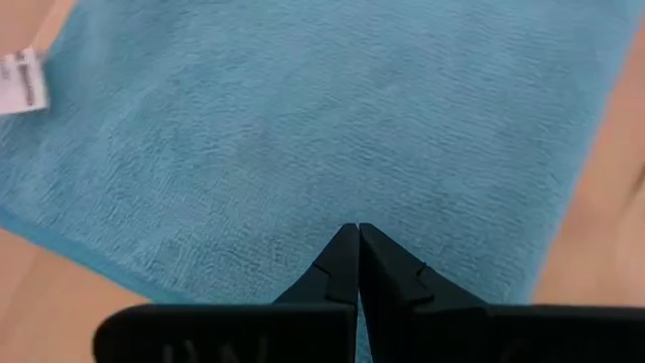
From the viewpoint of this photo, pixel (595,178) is 12 cm away.
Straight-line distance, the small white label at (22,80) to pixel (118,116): 4 cm.
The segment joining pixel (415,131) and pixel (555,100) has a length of 5 cm.
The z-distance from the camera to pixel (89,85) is 13 cm.
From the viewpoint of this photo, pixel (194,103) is 13 cm away.
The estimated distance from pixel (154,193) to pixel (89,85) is 5 cm.
